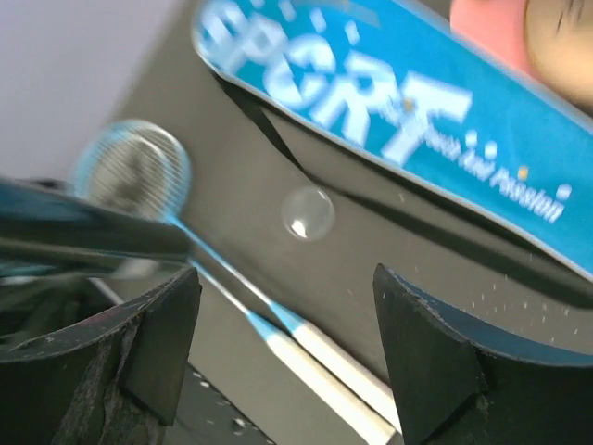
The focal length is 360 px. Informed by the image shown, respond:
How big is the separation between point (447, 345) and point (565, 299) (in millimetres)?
340

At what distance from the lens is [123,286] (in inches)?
21.80

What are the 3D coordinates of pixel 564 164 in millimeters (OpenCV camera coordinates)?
(252, -57, 337)

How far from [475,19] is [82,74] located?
636 millimetres

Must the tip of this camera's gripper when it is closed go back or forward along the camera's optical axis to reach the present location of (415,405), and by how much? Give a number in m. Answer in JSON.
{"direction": "back", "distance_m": 0.048}

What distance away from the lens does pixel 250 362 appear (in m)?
0.445

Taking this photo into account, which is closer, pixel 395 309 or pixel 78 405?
pixel 78 405

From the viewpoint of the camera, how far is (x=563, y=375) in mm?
47

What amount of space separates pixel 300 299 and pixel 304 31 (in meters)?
0.380

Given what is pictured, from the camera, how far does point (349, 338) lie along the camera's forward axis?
1.335 feet

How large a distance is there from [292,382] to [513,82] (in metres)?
0.402

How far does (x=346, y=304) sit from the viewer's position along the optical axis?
0.417 metres

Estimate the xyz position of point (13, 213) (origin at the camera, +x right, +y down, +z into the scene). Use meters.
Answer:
(-0.175, -0.007, 0.222)

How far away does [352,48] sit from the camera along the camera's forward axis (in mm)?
481

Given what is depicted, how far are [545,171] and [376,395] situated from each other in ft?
0.894

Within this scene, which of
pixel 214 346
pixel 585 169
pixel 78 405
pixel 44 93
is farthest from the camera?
pixel 44 93

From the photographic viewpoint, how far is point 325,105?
0.481 meters

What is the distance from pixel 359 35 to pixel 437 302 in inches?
18.22

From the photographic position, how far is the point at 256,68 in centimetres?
53.8

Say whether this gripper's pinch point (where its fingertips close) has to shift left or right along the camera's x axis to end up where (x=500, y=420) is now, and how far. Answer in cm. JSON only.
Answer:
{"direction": "right", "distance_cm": 3.9}

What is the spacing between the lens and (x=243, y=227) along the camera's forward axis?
0.497 metres

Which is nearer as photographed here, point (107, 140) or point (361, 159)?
point (361, 159)

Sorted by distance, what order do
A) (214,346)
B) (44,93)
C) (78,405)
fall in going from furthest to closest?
1. (44,93)
2. (214,346)
3. (78,405)

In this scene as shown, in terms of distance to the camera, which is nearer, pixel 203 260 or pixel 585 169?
pixel 585 169

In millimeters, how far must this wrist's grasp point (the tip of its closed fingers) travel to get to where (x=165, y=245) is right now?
258

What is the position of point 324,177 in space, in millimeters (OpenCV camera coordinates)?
(36, -62, 467)

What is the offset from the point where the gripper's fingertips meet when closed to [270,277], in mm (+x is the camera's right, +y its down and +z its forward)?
(-30, 46, 314)
